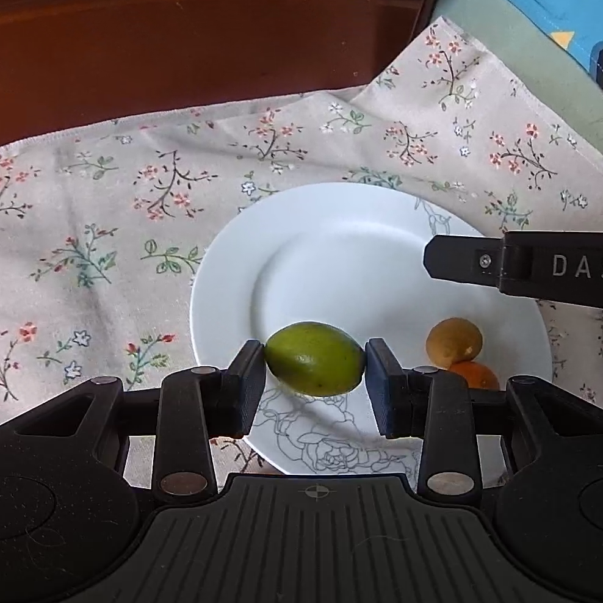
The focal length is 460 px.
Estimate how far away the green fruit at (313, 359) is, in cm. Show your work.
Physical size ~ 2.4 cm
Opposite edges: (305, 393), (322, 323)
Size in the image = sqrt((322 - 305)**2 + (393 - 323)**2) = 72 px
Depth = focal length * physical size / size in the image = 460 * 2.4 / 72 = 15.3 cm
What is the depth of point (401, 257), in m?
0.283
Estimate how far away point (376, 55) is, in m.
0.375
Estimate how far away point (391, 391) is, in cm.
10.7
